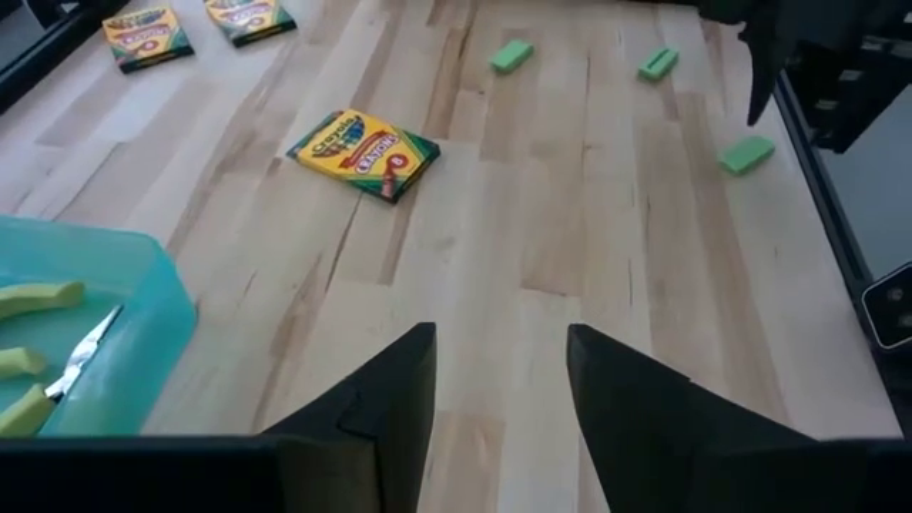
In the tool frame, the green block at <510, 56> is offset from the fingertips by 0.040 m right, 0.091 m up and 0.413 m forward.
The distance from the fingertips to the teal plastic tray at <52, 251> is 0.324 m.
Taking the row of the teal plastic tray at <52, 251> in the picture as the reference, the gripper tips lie below it.
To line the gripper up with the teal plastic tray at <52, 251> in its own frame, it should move 0.269 m left and 0.038 m down.
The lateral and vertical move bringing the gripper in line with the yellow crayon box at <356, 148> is 0.098 m left and 0.012 m up.
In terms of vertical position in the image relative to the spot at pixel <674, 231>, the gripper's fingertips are further down.
